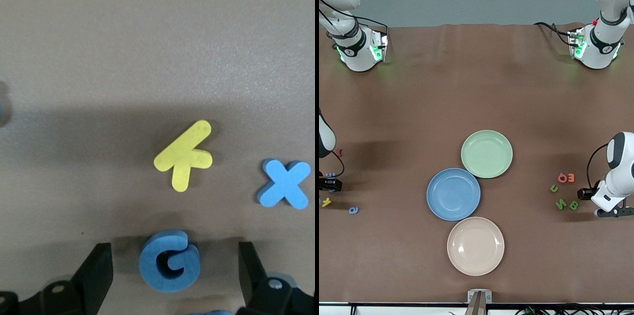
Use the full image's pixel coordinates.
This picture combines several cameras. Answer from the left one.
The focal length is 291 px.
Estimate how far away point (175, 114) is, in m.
0.144
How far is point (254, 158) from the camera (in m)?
0.148
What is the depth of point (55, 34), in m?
0.139
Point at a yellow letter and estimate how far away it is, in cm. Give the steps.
Position in the image: (185, 156)
Edge pixels: (176, 138), (202, 168)
Size in the image = √((202 - 176)² + (168 - 138)²) = 40 px
Physical size ≈ 1.9 cm
Depth = focal length · physical size / size in the image = 291 · 1.9 / 40 = 13.8 cm
